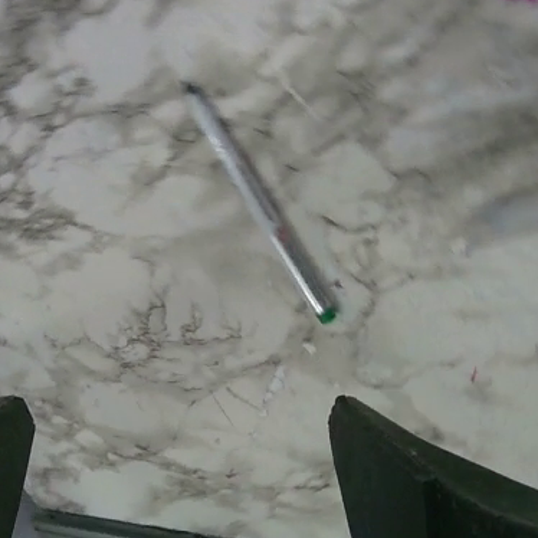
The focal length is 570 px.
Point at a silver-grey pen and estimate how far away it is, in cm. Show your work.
Position in the image: (263, 209)
Edges: (184, 84), (333, 318)
Apparent size = √((333 − 184)² + (318 − 84)²) = 277 px
Physical size ≈ 13.3 cm
Depth = focal length × physical size / apparent size = 570 × 13.3 / 277 = 27.4 cm
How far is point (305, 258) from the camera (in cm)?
28.2
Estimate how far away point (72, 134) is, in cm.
32.2
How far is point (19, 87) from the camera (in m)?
0.324
